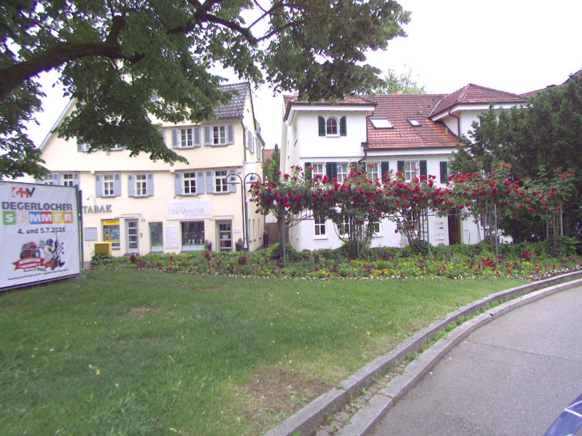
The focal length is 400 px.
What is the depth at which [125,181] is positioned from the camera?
21.9 metres

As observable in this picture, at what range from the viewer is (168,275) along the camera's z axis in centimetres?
902

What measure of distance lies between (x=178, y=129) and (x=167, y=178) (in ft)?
8.62

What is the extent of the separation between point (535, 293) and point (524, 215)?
7916mm

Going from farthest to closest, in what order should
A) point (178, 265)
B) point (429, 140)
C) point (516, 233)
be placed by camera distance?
point (429, 140) → point (516, 233) → point (178, 265)

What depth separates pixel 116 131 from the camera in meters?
10.1

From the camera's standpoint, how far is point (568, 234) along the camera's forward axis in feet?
43.6

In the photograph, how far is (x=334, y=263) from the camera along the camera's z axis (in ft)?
35.7

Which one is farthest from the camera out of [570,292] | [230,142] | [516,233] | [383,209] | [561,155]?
[230,142]

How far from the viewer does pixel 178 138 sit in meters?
21.3

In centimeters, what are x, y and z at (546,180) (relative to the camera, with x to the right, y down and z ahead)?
(837, -119, 1381)

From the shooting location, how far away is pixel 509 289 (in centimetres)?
786

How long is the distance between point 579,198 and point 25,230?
1575 centimetres

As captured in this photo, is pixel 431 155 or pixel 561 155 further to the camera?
pixel 431 155

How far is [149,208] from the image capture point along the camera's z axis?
21.8m

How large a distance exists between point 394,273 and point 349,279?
58.4 inches

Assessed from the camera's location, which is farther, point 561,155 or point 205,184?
point 205,184

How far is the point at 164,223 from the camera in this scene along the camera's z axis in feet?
71.2

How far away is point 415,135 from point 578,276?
14.6m

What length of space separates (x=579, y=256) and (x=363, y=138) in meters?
11.3

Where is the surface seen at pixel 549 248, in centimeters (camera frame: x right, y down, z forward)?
(826, 94, 1348)

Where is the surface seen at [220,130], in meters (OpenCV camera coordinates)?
(-3.86, -4.59, 21.43)

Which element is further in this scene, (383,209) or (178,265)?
(383,209)
